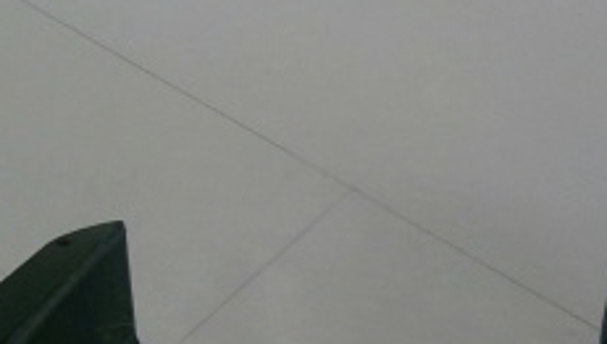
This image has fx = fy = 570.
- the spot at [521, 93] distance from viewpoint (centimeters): 21.2
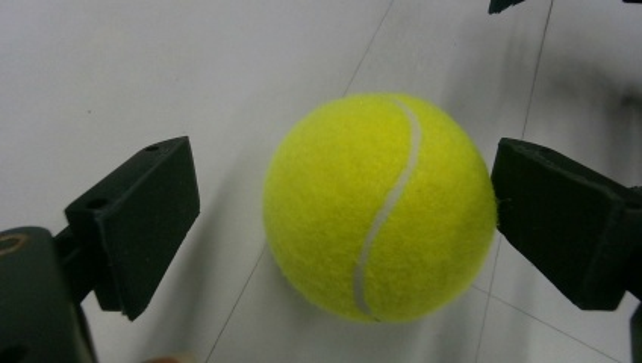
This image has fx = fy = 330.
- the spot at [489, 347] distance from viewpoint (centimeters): 13.0
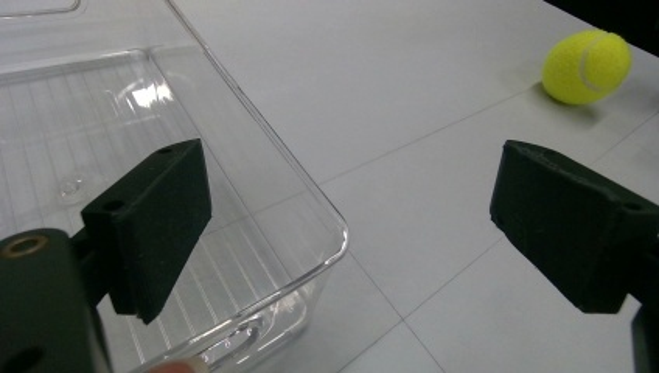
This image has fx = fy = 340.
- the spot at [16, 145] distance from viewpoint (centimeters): 19.3
